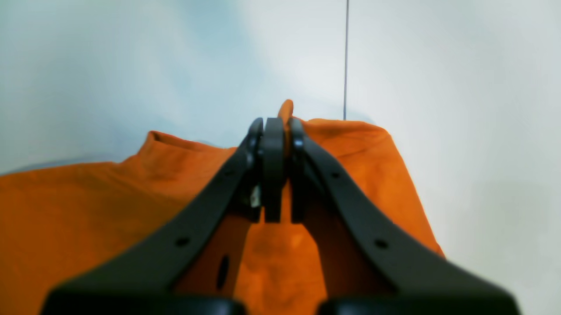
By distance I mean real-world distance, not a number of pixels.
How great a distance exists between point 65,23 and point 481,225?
358 mm

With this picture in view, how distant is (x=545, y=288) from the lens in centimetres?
16.8

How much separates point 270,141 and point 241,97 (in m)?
0.104

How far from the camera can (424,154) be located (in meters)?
0.171

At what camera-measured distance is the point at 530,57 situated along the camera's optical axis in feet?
0.523

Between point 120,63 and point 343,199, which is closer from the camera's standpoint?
point 343,199

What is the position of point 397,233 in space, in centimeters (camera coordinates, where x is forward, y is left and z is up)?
(6.1, -2.9, -1.9)

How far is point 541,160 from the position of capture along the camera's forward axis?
6.41 inches

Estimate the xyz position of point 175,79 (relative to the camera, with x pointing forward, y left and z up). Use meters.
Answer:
(0.186, 0.083, 0.061)

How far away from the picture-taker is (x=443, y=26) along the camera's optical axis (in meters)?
0.164

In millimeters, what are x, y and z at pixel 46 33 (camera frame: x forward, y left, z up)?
(196, 195, 104)

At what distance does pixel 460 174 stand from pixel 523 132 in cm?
5.0

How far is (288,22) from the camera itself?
17.5 cm

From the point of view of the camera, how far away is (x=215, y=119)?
0.607ft

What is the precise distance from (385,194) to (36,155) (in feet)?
0.919

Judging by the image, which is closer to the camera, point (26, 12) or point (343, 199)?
point (343, 199)

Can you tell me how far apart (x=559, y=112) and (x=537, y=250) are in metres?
0.098

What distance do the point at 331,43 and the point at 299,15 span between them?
0.101ft

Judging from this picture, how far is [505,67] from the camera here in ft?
0.530

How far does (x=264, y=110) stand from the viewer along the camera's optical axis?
18.1cm
